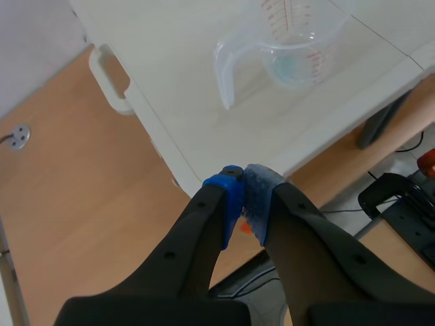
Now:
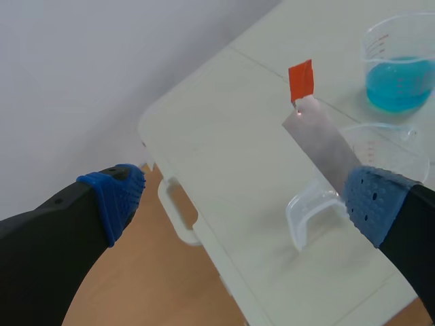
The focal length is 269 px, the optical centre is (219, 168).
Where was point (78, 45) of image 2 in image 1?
out of view
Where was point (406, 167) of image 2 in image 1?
[341, 26]
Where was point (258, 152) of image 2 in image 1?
[197, 15]
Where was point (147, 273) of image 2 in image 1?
[94, 163]
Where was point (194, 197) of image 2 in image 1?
[127, 64]
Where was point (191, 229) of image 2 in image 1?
[123, 97]
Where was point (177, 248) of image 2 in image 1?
[123, 138]
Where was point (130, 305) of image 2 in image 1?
[78, 193]
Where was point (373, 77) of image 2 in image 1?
out of view
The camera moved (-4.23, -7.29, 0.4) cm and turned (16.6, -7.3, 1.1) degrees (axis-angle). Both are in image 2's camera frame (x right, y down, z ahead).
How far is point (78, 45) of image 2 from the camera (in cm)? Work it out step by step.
In image 1: out of view, so can't triangulate
Depth ≈ 57.6 cm
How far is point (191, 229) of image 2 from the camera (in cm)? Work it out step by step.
In image 1: (123, 97)
Lens distortion: small
With the camera's turn undone = (123, 97) rotated by (-16.6, 7.3, -1.1) degrees = (162, 179)
Parallax in y = 179 - 229 = -50 px
Pixels from centre = 179 - 168 = 11 px
Depth = (focal length × move down - pixels from centre × move ahead) / parallax = (269 × (-7.29) - 11 × 0.4) / (-50) = (-1961.01 - 4.4) / (-50) = -1965.41 / (-50) = 39.3 cm
